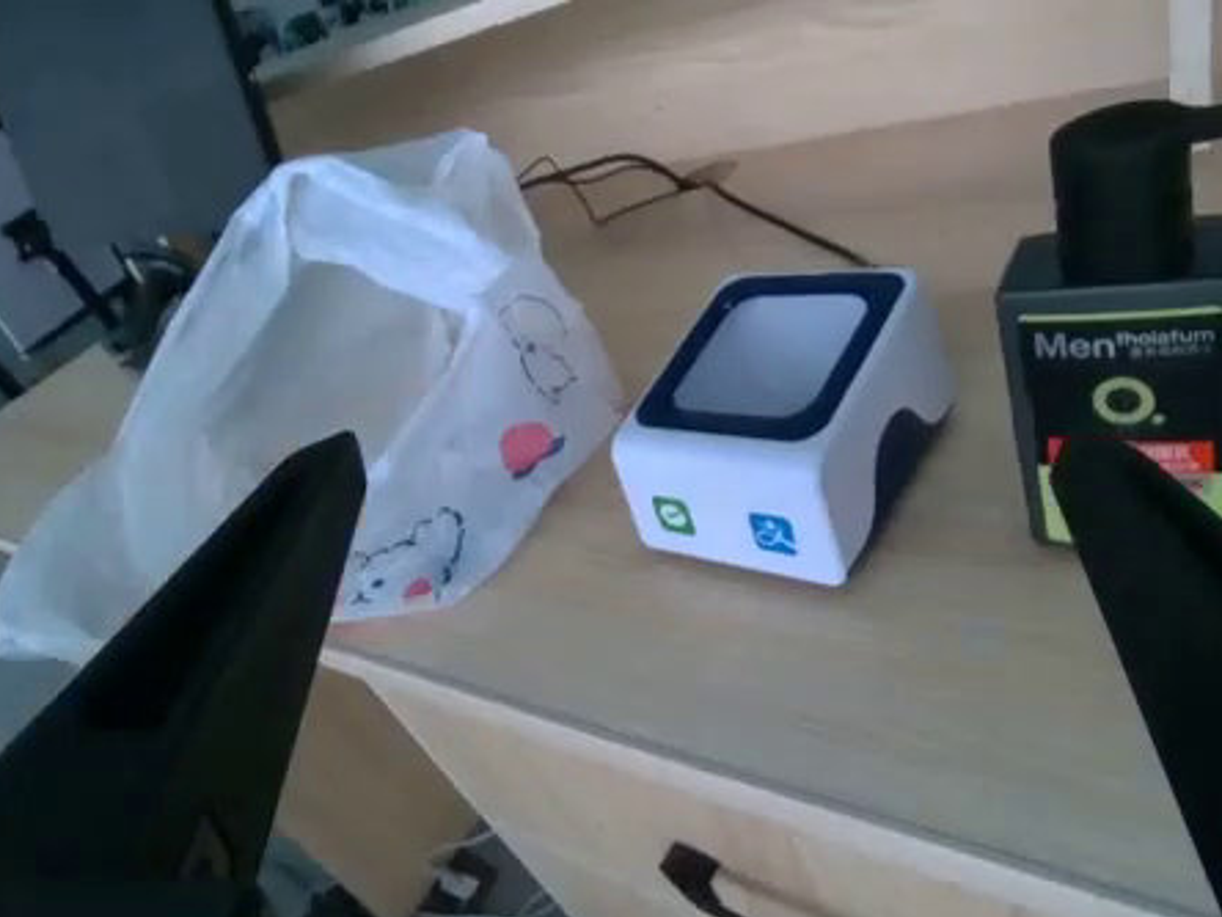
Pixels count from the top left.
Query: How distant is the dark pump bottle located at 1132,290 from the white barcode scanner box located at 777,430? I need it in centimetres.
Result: It comes to 11.7 cm.
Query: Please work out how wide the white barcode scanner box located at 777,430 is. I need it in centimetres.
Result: 10.3 cm
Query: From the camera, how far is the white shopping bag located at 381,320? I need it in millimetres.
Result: 597 mm.
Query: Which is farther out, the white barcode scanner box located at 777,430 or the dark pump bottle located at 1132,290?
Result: Farther: the white barcode scanner box
